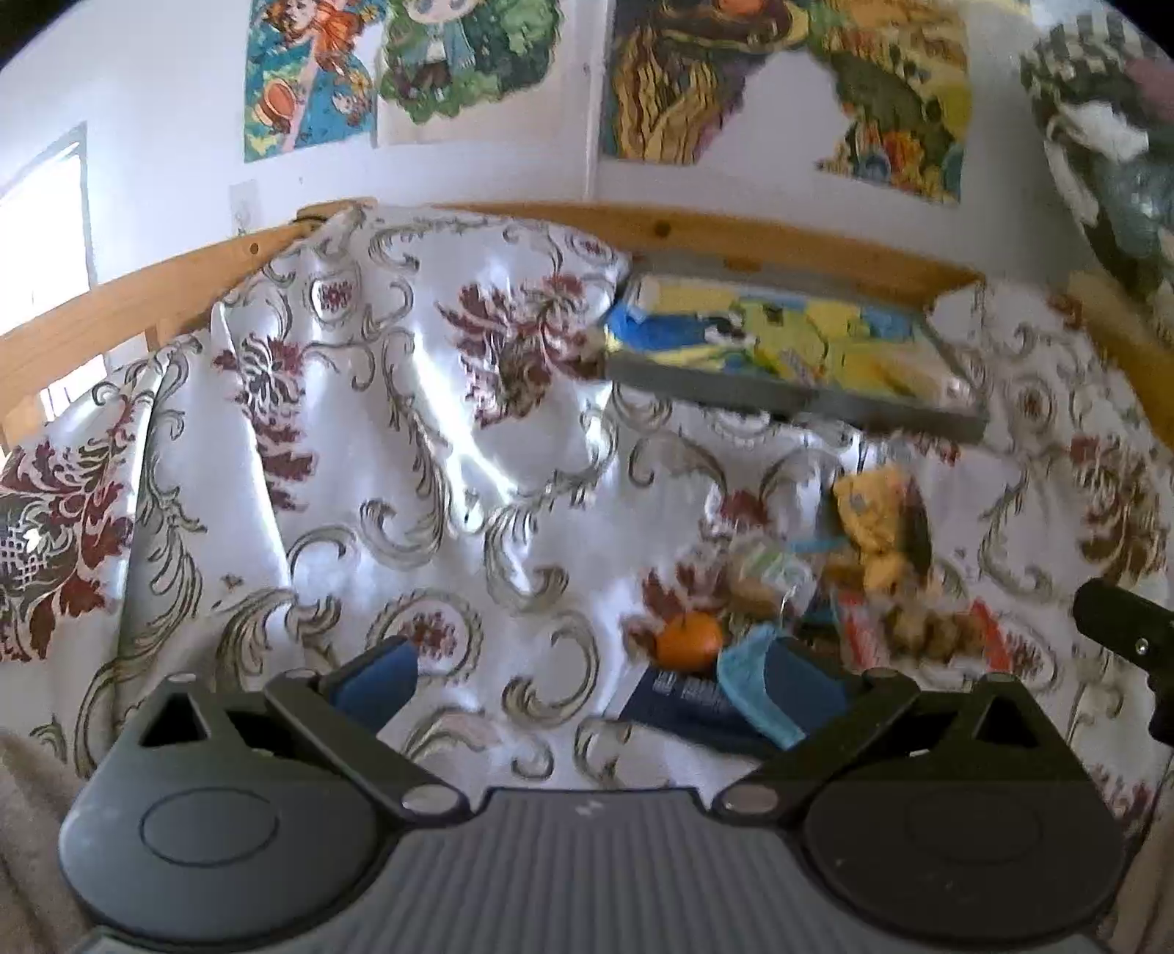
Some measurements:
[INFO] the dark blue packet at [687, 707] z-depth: 27 centimeters
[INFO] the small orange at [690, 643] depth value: 29 centimeters
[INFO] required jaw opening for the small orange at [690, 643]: 4 centimeters
